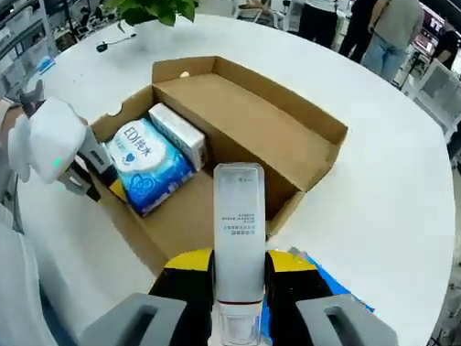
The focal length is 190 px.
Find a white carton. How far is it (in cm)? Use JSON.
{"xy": [178, 135], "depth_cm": 25.9}
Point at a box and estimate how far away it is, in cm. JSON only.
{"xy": [288, 139], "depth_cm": 25.5}
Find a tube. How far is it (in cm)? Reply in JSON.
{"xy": [239, 254], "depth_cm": 9.9}
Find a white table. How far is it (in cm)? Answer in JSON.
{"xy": [384, 189], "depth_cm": 29.0}
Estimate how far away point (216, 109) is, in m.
0.264
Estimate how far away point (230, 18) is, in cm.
88.1
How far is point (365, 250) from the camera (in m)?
0.230
